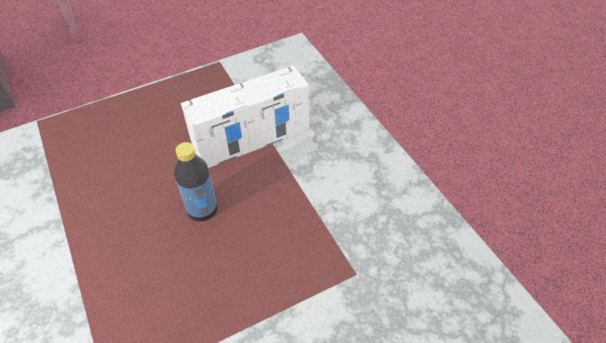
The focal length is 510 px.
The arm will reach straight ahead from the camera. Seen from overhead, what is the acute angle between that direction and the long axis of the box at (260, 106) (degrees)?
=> 64
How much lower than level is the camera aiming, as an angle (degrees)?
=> 51
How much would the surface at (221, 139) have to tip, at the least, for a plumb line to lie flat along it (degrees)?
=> 0
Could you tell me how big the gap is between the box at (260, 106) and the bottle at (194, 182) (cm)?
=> 7
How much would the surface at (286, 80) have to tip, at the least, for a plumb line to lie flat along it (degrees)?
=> 90
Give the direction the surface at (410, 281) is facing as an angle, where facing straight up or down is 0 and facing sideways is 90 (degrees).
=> 0
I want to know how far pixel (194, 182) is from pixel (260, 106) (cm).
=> 21
